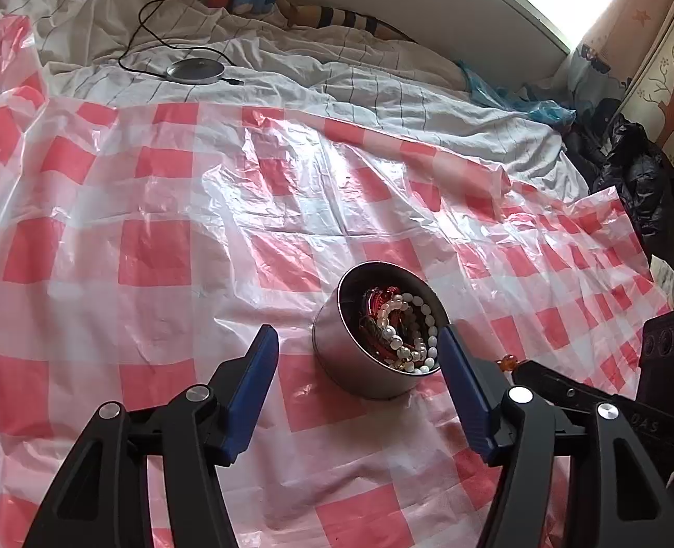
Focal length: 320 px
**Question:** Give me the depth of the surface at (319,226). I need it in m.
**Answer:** 0.312 m.

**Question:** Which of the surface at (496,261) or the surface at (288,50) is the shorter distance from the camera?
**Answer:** The surface at (496,261).

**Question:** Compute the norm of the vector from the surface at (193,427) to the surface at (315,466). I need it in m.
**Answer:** 0.141 m.

